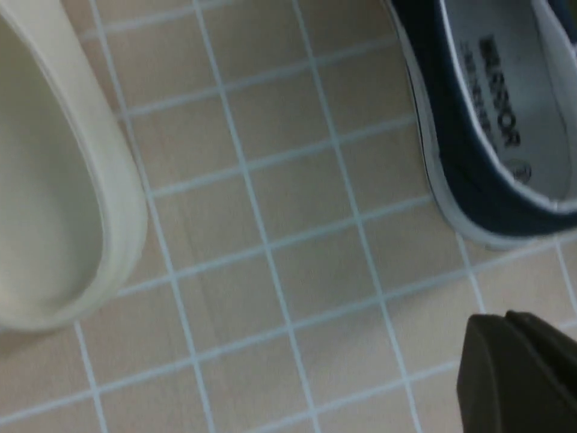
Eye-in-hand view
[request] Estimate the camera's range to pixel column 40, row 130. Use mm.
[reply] 244 mm
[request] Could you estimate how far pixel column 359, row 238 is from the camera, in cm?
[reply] 27.4 cm
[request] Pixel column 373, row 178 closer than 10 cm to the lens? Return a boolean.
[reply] false
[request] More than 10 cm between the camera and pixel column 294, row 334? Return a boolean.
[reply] true
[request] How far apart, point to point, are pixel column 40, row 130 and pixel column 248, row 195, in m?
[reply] 0.099 m
